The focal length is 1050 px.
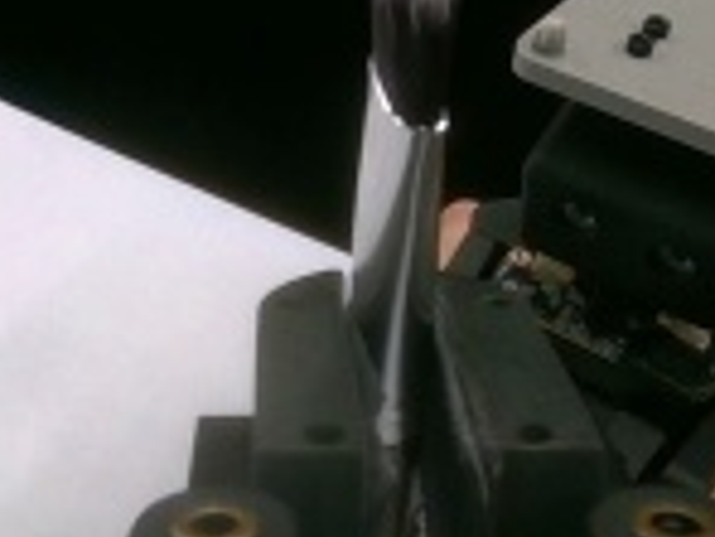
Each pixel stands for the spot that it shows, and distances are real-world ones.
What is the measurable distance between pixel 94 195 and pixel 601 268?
0.32 metres

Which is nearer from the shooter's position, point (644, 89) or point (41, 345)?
point (644, 89)

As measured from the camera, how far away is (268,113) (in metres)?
0.92

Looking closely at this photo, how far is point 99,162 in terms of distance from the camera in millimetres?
508

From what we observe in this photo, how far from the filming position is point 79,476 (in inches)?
12.57

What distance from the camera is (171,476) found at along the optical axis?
0.34 meters

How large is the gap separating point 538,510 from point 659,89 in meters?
0.12

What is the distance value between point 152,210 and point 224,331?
0.310 feet

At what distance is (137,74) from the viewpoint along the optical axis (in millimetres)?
949

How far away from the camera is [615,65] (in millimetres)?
179

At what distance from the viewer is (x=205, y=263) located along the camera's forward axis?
0.46 meters

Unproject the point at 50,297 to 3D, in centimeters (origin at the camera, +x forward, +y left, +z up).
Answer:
(39.4, 11.8, -1.1)

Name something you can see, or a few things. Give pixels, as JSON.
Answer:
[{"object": "silver-ferruled brush", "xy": [408, 79]}]

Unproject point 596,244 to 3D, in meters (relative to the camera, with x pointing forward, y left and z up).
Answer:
(0.196, -0.044, 0.004)

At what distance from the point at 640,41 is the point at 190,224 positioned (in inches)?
13.08

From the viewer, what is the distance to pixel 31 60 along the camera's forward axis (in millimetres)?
984

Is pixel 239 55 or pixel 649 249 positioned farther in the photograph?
pixel 239 55

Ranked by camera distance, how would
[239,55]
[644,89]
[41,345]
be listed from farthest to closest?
[239,55]
[41,345]
[644,89]
